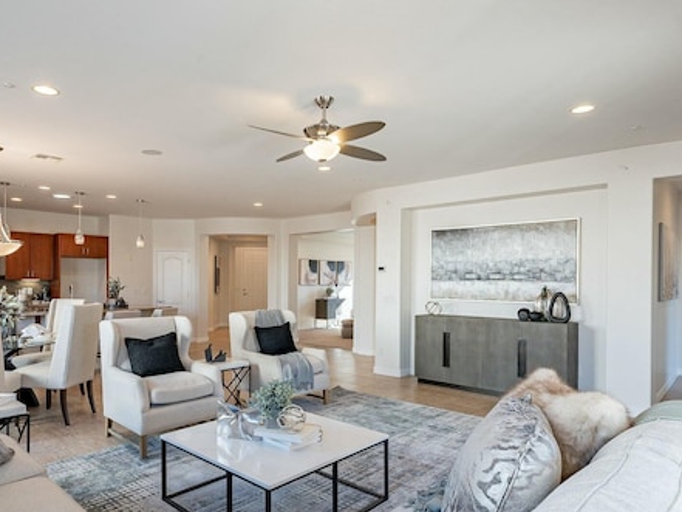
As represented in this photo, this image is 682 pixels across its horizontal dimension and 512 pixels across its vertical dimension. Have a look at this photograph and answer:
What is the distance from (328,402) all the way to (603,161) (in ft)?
12.3

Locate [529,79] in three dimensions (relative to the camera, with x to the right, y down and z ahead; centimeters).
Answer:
(120, -114, 320)

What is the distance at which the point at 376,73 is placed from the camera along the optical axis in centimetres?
300

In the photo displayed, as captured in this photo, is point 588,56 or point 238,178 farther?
point 238,178

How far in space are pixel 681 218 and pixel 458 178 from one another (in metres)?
3.19

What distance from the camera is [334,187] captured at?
6552 mm

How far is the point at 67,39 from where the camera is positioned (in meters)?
2.42

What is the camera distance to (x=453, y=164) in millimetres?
5368

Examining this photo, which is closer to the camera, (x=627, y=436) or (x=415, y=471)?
(x=627, y=436)

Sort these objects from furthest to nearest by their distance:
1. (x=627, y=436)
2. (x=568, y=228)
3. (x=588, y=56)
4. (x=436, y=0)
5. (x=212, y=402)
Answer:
1. (x=568, y=228)
2. (x=212, y=402)
3. (x=588, y=56)
4. (x=436, y=0)
5. (x=627, y=436)

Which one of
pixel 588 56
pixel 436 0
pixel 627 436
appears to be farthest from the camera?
pixel 588 56

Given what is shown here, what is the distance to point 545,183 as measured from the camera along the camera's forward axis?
534 cm

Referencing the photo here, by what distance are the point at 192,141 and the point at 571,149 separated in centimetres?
372

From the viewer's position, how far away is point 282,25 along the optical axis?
2.40m

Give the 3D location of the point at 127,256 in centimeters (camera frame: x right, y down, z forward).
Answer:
(-434, 0, 879)

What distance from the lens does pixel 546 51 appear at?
2.85 m

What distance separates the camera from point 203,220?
371 inches

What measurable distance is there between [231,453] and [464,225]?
4743 mm

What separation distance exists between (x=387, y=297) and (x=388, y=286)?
16 centimetres

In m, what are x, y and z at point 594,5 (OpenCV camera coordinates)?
(1.20, -1.19, 2.42)

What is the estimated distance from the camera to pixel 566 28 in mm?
2615

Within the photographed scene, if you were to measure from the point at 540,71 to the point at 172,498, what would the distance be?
137 inches

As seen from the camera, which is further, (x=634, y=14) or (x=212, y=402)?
(x=212, y=402)
